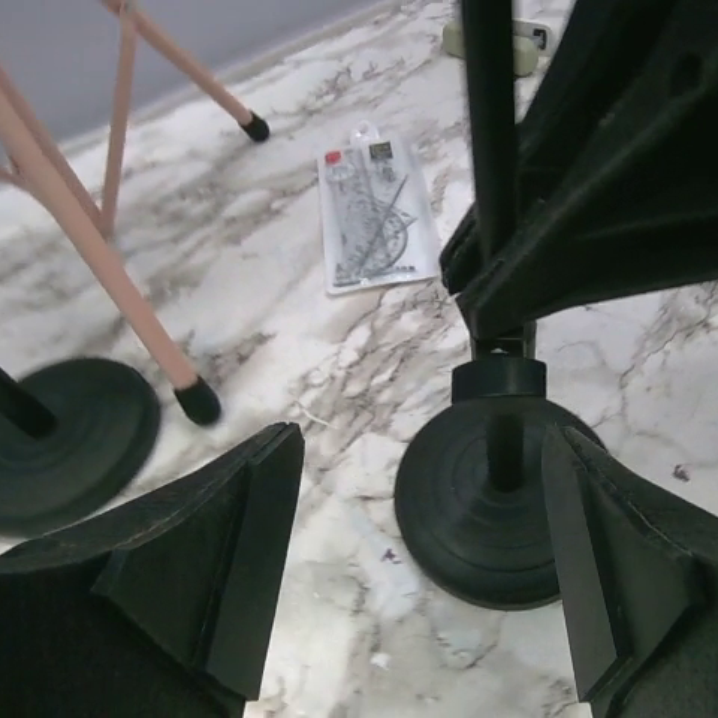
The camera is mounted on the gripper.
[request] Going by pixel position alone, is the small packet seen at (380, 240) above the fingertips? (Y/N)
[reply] Y
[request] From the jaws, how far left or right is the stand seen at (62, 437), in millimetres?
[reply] left: 206 millimetres
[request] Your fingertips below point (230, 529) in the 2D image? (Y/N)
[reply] N
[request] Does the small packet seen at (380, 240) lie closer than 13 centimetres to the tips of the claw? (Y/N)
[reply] N
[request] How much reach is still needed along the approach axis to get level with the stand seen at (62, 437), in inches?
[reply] about 3.7 inches
